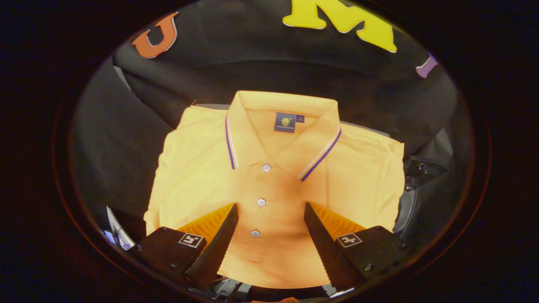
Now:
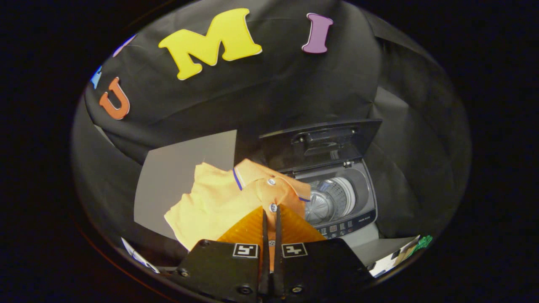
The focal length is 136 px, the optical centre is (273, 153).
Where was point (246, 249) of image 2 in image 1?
on the gripper
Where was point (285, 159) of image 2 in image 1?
hidden
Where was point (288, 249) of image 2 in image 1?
on the gripper
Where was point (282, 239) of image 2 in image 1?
on the gripper
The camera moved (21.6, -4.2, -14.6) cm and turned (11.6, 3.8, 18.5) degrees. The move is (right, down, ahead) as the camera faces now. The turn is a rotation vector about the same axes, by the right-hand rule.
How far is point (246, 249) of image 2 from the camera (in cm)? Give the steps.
Same point in image 1: it moves with the camera, so can't triangulate
Depth ≈ 5.6 cm
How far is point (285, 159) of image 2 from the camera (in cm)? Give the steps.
Same point in image 1: hidden, so can't triangulate
Depth ≈ 40.4 cm
